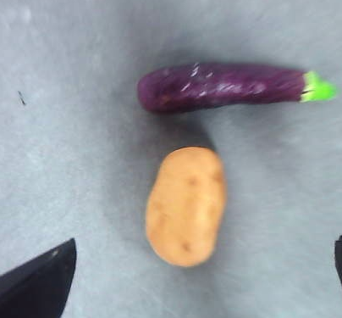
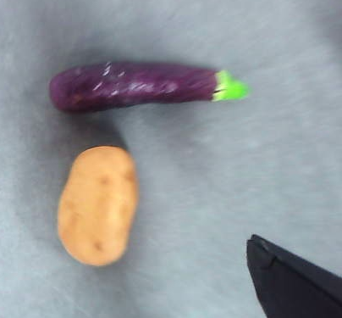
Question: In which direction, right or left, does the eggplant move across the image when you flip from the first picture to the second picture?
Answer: left

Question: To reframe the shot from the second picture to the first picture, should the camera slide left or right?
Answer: left

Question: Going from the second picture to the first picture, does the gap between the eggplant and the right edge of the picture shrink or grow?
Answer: shrink

